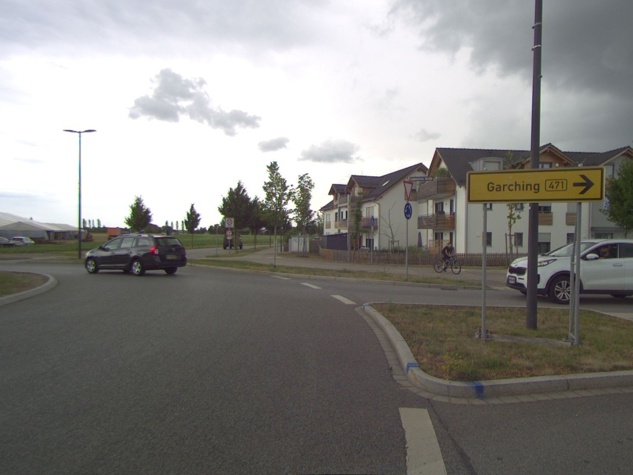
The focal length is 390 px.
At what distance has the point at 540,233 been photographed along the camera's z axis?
3161cm

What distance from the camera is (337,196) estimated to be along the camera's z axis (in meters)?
51.4

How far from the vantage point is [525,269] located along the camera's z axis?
977 centimetres

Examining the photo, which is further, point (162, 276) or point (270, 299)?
point (162, 276)

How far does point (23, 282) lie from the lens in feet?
35.9

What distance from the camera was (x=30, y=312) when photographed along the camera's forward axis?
7.16 m

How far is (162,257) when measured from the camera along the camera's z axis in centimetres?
1459

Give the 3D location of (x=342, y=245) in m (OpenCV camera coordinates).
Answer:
(2.50, 0.74, 37.51)

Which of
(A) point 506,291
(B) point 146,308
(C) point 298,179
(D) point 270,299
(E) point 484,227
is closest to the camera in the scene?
(B) point 146,308

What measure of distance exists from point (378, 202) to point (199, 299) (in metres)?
36.2

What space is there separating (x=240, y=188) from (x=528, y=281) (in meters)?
31.9

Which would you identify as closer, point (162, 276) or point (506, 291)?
point (506, 291)

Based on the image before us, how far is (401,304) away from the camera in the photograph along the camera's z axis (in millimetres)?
8023

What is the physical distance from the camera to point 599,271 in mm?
9399

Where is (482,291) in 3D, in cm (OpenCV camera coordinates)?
(486, 151, 1107)

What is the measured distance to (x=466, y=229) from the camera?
1238 inches

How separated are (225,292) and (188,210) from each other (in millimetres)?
50783

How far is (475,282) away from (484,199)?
841 cm

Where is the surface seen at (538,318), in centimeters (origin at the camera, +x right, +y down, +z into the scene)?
(411, 144, 692)

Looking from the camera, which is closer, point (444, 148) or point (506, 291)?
point (444, 148)

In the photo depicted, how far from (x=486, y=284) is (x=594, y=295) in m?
3.15

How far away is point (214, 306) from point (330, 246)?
29356 mm

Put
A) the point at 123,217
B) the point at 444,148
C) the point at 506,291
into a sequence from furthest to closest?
the point at 123,217, the point at 506,291, the point at 444,148
